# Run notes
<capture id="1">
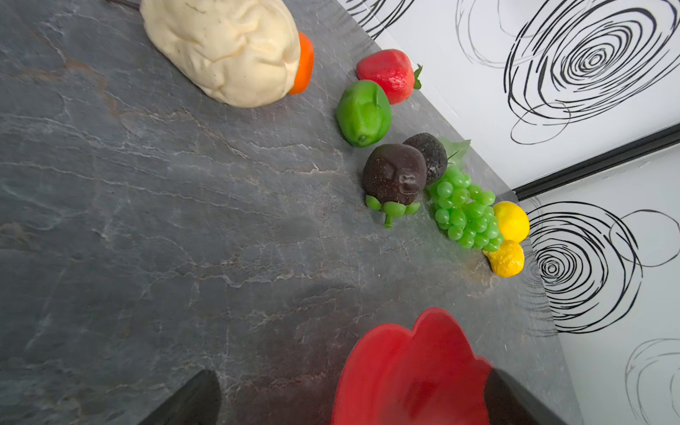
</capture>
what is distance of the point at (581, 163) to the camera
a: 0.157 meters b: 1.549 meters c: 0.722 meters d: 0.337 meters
c
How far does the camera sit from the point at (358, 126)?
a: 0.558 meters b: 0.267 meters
b
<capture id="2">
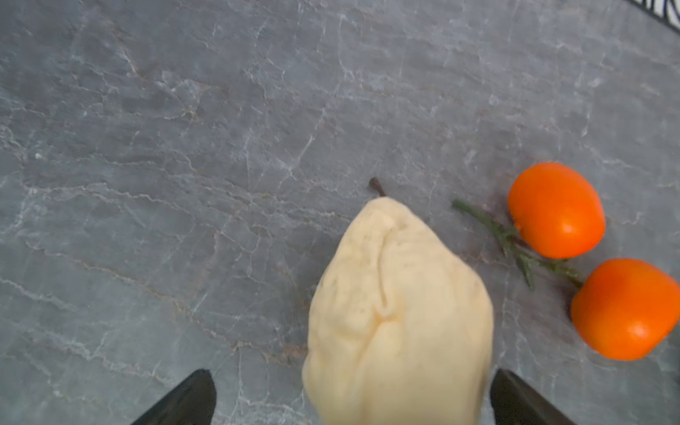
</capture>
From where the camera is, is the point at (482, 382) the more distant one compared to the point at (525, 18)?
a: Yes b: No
b
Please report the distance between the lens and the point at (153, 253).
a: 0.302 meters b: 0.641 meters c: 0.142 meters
c
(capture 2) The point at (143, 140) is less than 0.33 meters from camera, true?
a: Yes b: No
a
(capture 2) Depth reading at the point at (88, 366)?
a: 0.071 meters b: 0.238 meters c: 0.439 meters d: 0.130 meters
d
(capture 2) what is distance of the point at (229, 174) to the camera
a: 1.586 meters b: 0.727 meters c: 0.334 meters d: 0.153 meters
d
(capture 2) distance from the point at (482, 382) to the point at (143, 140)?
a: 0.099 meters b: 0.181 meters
b
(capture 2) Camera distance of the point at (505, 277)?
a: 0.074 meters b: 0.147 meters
b
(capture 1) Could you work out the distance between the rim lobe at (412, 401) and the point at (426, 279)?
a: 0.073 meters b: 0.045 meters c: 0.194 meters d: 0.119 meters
d
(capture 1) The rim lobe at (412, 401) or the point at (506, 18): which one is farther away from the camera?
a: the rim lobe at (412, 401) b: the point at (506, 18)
b
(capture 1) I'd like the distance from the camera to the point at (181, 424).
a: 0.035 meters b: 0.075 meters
b
